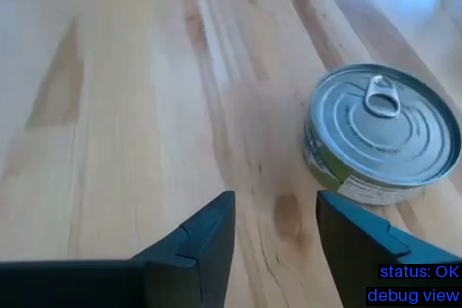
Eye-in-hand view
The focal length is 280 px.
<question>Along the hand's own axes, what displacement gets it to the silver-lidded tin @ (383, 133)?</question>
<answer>Should be 5.9 centimetres right, 1.5 centimetres up and 4.7 centimetres forward.</answer>
